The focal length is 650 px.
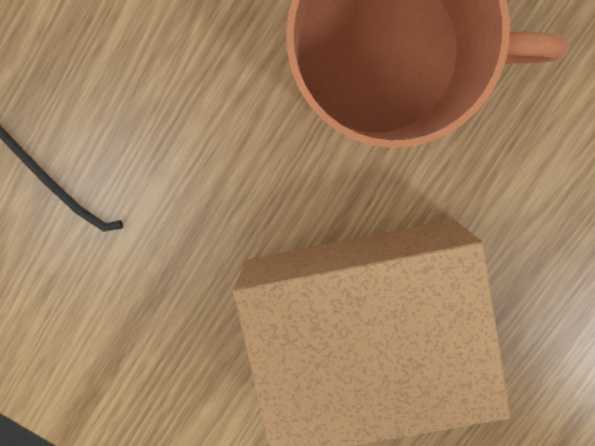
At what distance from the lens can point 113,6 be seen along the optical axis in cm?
34.8

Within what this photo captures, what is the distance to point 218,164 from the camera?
36.2 centimetres

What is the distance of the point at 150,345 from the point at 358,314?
0.459 feet

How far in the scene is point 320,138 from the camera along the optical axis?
35.8 centimetres

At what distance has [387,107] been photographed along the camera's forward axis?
350mm

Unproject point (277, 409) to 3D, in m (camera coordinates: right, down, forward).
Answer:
(-0.010, 0.092, 0.318)

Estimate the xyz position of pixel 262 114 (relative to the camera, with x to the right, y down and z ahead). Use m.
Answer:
(-0.019, -0.060, 0.357)

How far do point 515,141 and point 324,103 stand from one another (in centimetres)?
10.7

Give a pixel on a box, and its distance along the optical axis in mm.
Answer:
[373,337], 311 mm

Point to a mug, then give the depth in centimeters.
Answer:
[405,63], 34.6 centimeters

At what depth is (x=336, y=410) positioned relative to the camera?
12.51 inches

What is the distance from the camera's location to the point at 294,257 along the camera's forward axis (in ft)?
1.15

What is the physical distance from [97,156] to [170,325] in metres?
0.11

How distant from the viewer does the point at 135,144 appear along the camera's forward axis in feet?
1.18

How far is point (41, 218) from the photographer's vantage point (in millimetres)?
370

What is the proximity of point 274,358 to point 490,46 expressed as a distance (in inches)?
6.85
